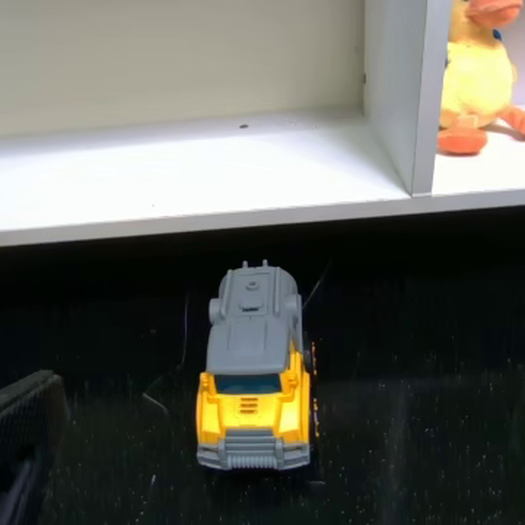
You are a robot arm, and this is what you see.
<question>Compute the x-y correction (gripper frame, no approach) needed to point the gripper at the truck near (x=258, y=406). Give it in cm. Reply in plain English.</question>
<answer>Aligning the claw with the truck near (x=258, y=406) in gripper coordinates takes 0.9cm left and 8.8cm down.</answer>
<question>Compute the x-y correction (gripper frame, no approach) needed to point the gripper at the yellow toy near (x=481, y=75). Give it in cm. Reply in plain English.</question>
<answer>The in-plane displacement from the gripper axis to the yellow toy near (x=481, y=75) amounts to 14.1cm right and 4.4cm up.</answer>
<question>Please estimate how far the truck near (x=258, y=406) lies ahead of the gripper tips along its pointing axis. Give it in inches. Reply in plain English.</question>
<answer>In the pointing direction, the distance still to close between the jaws and the truck near (x=258, y=406) is 4.0in.</answer>
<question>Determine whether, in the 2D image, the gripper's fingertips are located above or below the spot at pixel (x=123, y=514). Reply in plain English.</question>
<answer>The gripper's fingertips appear above the spot at pixel (x=123, y=514) in the 2D image.</answer>
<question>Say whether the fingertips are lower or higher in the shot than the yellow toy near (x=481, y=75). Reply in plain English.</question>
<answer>In the shot, the fingertips appear lower than the yellow toy near (x=481, y=75).</answer>
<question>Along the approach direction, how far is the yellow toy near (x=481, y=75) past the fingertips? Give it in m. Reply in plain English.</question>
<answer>Only counting the approach direction, the yellow toy near (x=481, y=75) is forward of the fingertip plane by 0.309m.</answer>
